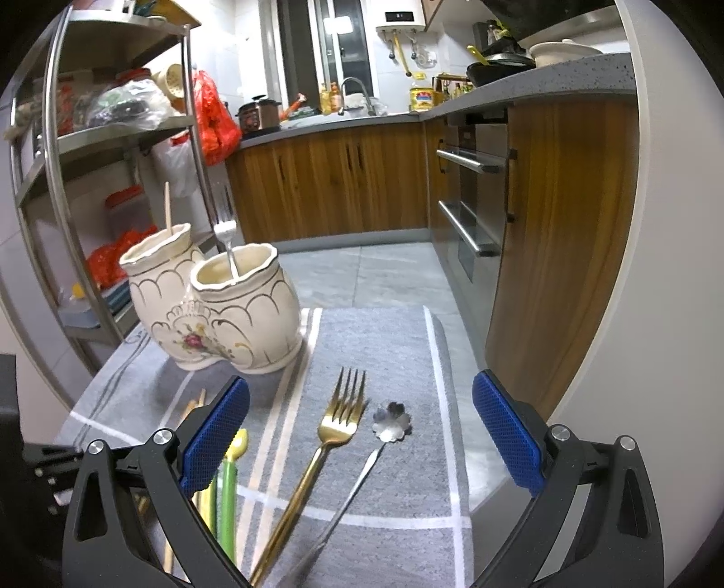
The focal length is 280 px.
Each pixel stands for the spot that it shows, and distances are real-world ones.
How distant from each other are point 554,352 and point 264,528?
44.4 centimetres

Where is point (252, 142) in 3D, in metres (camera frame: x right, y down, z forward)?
(-0.645, -0.921, 1.367)

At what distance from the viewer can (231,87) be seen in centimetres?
138.4

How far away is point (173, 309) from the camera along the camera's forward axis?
201 millimetres

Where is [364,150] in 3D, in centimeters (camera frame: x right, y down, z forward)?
(1.2, -82.8, 140.6)

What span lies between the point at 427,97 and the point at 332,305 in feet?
4.751

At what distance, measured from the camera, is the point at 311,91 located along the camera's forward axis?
68.40 inches

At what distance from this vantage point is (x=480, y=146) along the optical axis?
593 mm

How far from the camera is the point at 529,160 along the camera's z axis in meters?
0.375

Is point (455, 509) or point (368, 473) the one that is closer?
point (455, 509)

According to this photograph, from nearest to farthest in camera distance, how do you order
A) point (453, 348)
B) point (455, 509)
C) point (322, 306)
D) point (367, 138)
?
1. point (455, 509)
2. point (453, 348)
3. point (322, 306)
4. point (367, 138)

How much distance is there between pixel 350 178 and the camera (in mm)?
1500

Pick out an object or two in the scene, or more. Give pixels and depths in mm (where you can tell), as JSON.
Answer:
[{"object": "holder", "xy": [226, 308], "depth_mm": 193}, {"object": "metal shelf rack", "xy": [104, 149]}, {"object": "gold fork", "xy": [335, 434], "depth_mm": 180}]

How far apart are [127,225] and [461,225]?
1092 mm

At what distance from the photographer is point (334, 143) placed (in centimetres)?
138.7

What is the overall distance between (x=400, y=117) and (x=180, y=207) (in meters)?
1.221

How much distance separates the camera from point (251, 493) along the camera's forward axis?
14.3 centimetres

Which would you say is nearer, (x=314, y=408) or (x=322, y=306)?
(x=314, y=408)
